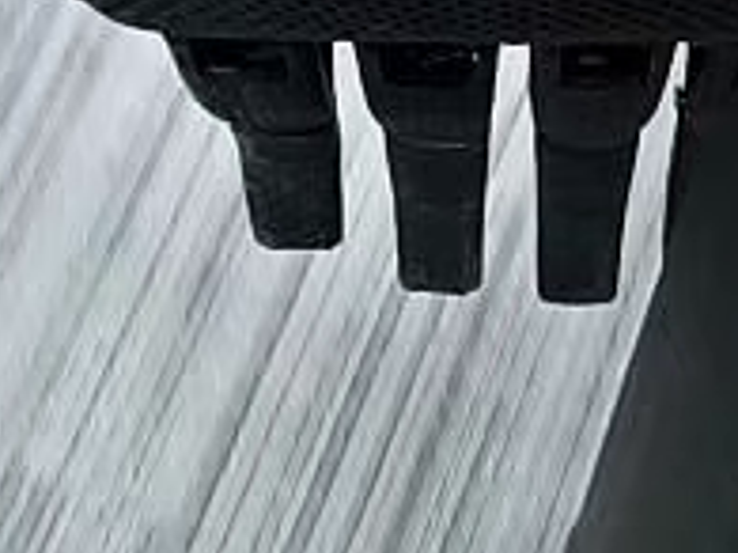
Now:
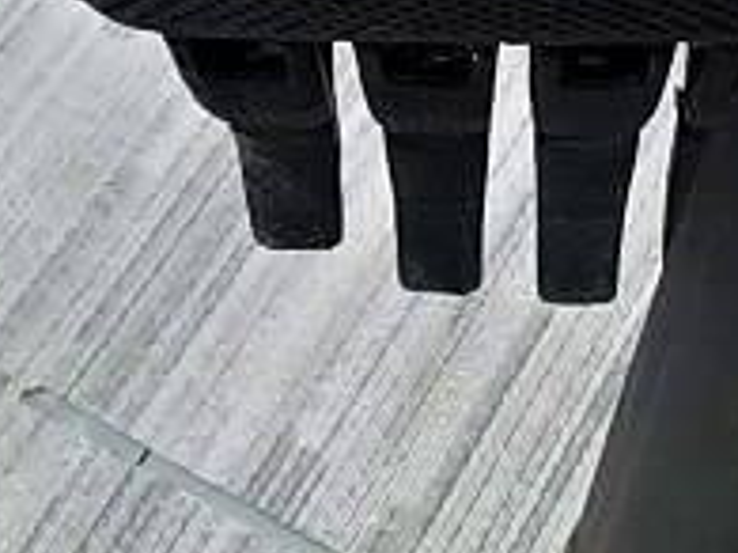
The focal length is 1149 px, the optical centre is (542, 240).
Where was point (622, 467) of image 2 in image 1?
on the gripper
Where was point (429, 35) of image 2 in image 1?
on the gripper
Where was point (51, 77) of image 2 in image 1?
out of view
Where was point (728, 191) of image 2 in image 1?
on the gripper
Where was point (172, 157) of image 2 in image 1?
out of view
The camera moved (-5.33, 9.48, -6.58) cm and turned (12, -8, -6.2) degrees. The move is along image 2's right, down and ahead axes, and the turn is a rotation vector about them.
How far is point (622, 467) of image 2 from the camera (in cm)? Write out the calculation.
In image 1: it moves with the camera, so can't triangulate
Estimated depth ~ 7.5 cm
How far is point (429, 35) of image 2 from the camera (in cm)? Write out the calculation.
In image 1: it moves with the camera, so can't triangulate
Estimated depth ~ 9.5 cm
